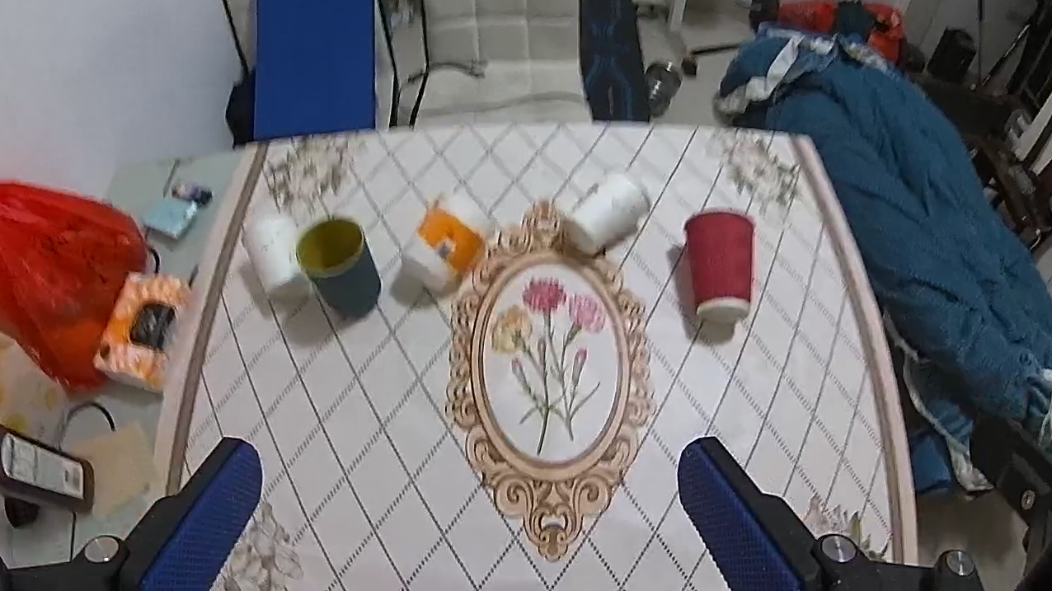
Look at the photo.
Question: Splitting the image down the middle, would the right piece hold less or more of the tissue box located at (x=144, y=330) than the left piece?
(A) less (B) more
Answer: A

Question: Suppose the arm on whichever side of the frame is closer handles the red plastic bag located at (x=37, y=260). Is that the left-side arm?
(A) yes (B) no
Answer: A

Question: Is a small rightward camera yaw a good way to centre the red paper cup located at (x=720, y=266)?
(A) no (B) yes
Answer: B

